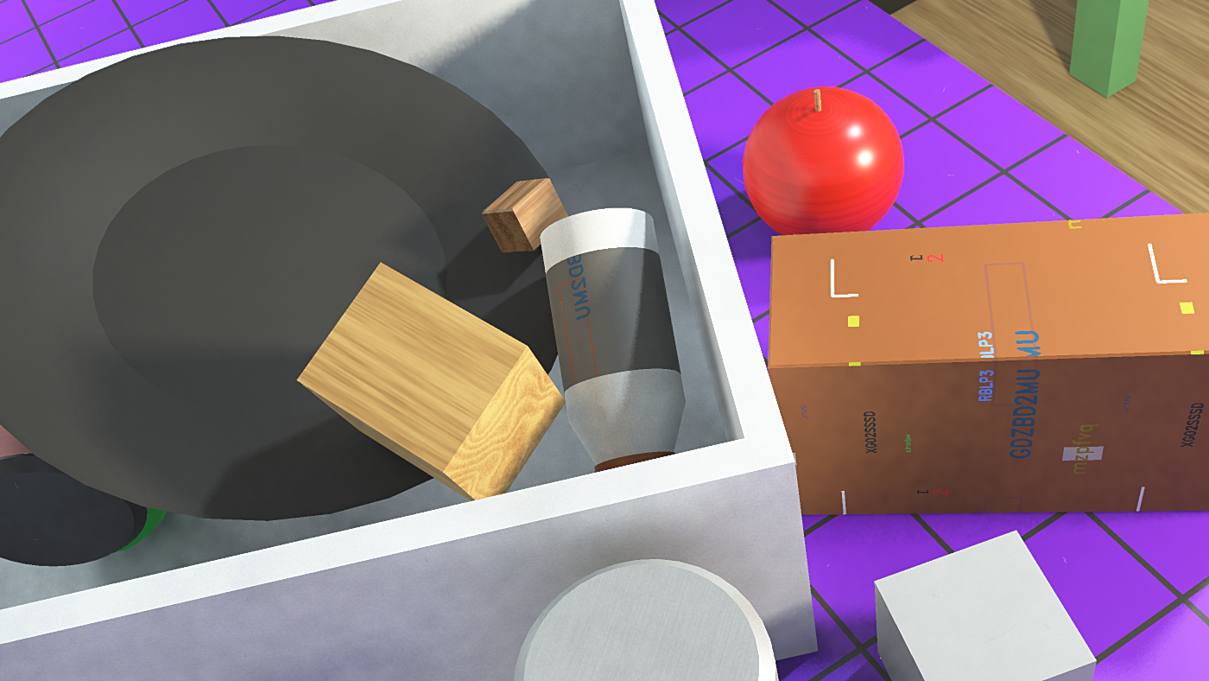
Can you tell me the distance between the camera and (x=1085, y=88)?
197.0 centimetres

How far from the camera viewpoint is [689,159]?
0.477 metres

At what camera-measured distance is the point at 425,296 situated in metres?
0.414

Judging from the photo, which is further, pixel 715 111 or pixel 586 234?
pixel 715 111

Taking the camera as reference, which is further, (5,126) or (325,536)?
(5,126)

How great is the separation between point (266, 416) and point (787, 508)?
19.2cm

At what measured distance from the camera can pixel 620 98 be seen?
0.637 meters

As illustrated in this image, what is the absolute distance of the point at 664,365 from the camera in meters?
0.462

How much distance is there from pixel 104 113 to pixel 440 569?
0.836ft

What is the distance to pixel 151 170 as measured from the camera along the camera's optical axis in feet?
1.720

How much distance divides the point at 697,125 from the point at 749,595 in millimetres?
306

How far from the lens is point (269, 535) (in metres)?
0.548

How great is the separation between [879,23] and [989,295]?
29.8cm

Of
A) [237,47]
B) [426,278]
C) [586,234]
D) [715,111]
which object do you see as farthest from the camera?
[715,111]

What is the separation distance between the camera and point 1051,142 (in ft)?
2.030

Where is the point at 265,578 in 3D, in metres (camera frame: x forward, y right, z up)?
(0.391, -0.102, -0.071)

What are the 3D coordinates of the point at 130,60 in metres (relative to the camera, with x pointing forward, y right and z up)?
(0.538, -0.195, 0.116)
